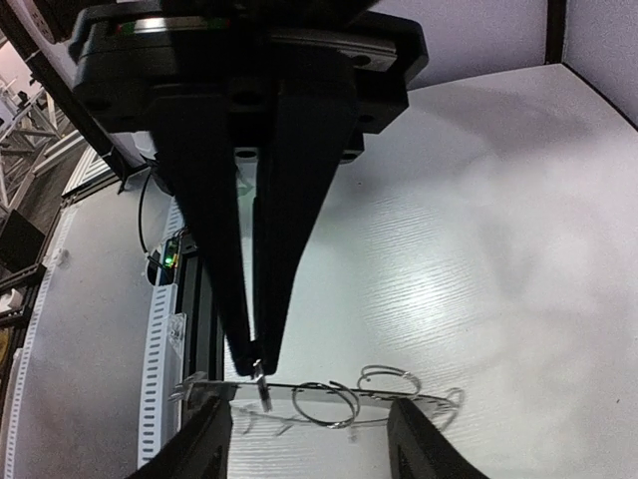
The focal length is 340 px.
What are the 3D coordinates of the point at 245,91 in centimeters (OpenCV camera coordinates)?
(-1.5, -3.4, 7.2)

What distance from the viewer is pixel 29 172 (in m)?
2.98

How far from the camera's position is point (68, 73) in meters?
0.51

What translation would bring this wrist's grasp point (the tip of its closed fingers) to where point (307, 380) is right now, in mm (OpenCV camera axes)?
(-3, 95, 243)

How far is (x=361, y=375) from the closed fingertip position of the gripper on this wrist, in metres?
0.25

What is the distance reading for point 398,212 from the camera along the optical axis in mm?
427

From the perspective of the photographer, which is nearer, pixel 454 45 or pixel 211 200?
pixel 211 200

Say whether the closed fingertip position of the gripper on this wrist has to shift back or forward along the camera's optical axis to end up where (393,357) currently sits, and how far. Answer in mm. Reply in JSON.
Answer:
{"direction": "forward", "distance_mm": 231}

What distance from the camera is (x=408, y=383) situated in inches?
11.98

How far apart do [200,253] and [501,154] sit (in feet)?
1.57

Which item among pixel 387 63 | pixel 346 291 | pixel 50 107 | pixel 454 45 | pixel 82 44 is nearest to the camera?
pixel 82 44

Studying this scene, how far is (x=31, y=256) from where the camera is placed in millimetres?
2016

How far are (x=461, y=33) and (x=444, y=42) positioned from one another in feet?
0.14

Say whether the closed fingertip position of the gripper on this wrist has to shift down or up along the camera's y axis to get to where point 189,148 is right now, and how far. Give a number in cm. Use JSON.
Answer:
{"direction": "up", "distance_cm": 7.2}

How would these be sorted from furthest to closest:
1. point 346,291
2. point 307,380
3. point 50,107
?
point 50,107, point 346,291, point 307,380

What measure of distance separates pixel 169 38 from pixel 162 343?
43.0 cm

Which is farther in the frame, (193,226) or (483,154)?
(483,154)

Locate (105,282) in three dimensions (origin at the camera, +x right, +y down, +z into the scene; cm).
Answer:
(-36.3, 7.5, 52.7)

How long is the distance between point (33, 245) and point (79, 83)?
2.91m

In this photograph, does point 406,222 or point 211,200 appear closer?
point 211,200

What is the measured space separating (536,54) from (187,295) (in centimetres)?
82.8

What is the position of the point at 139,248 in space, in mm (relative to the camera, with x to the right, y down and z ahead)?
(-300, 15, 548)

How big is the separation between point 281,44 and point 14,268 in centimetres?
283.6

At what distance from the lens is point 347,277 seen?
1.296ft

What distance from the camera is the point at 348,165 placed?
1.658 feet

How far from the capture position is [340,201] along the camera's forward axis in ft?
1.54

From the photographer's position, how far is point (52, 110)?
3.27m
